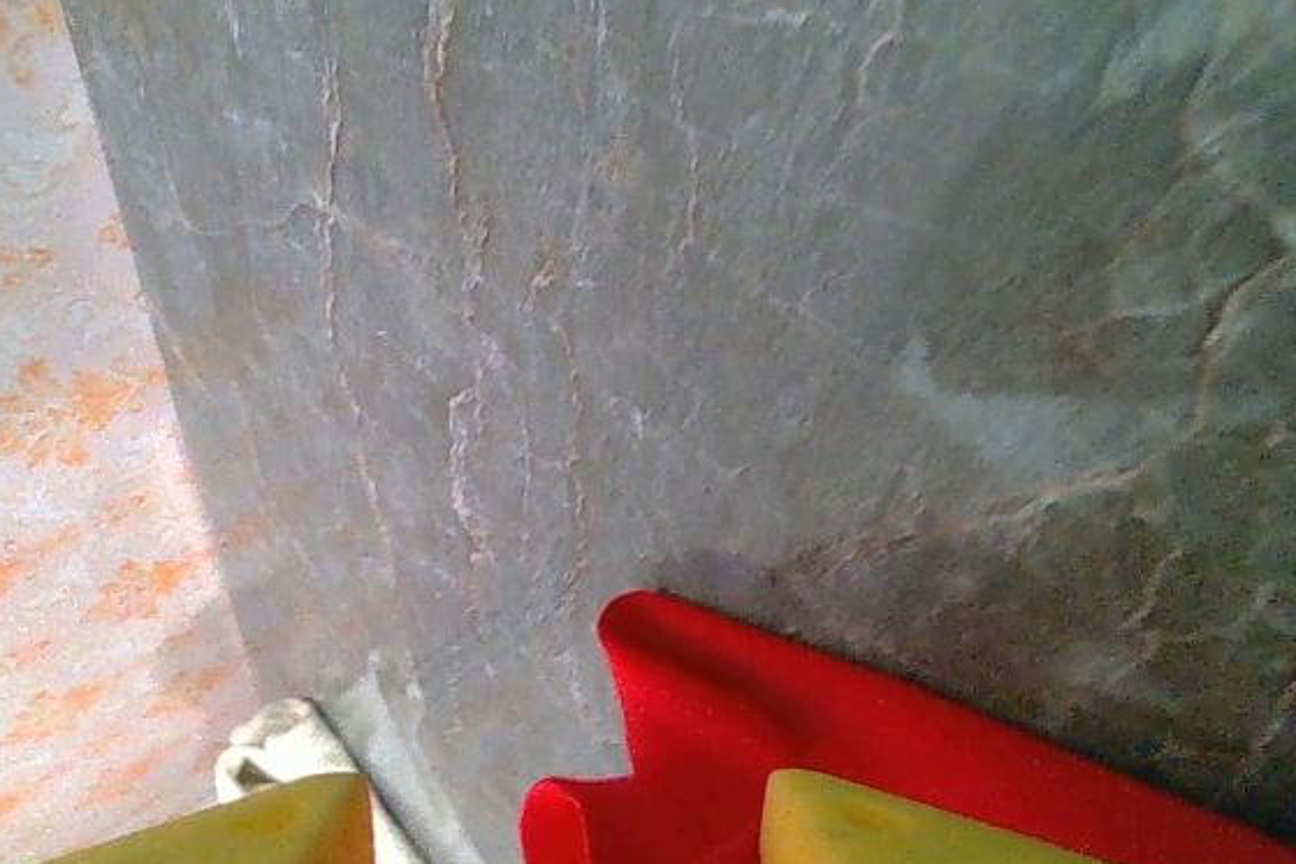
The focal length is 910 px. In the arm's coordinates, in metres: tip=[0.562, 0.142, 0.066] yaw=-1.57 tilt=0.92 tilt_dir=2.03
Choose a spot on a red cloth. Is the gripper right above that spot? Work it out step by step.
Red cloth: at (736, 707)
Where the gripper would land: (812, 605)
Error right in the picture ≈ -0.001 m
Error up in the picture ≈ -0.014 m
Picture right, in the arm's axes = (cos(yaw), sin(yaw)) = (cos(-1.57), sin(-1.57)) = (0.001, -1.000)
Picture up, in the arm's axes = (-sin(yaw), cos(yaw)) = (1.000, 0.001)
Move = error right · picture right + error up · picture up = -0.001 · (0.001, -1.000) + (-0.014) · (1.000, 0.001) = (-0.014, 0.001) m
Target = tip + move = (0.562, 0.142) + (-0.014, 0.001) = (0.548, 0.143) m
Distance to move = √((-0.014)² + 0.001²) = 0.014 m
Lined up (within 0.02 m)? 0.014 < 0.02, so yes
